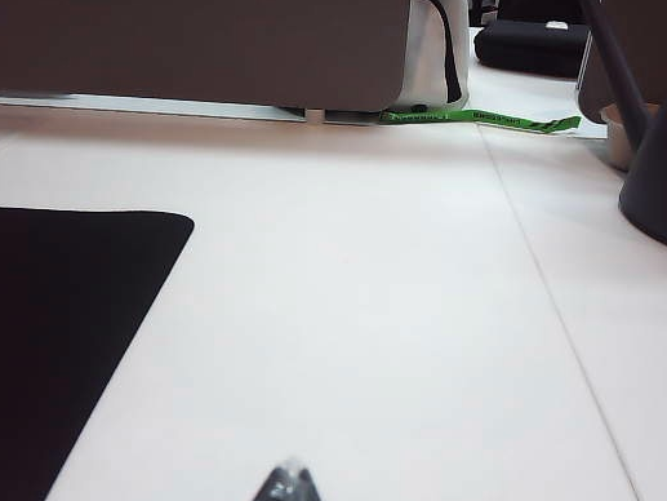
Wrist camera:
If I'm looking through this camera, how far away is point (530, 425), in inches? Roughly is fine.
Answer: ~12in
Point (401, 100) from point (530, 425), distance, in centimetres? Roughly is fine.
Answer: ~51cm
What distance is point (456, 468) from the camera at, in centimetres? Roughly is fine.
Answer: ~28cm
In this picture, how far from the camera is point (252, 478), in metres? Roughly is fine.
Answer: ~0.27m
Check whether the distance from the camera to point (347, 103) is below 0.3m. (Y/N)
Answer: N
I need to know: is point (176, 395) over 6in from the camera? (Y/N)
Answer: Y
